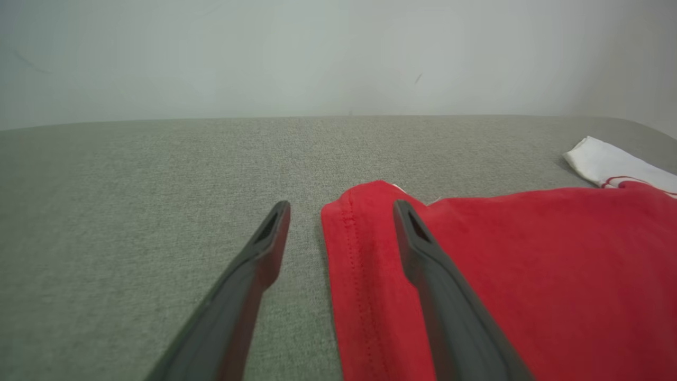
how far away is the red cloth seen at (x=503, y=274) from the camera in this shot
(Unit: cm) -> approx. 13.5 centimeters
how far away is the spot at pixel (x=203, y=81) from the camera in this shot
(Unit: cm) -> approx. 34.8 centimeters
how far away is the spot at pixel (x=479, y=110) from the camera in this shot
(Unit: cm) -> approx. 48.3 centimeters
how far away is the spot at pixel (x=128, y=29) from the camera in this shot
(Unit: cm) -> approx. 29.5 centimeters
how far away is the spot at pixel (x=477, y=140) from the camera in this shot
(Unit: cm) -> approx. 27.6 centimeters
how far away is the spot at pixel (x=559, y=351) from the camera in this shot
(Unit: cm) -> approx. 10.7 centimeters
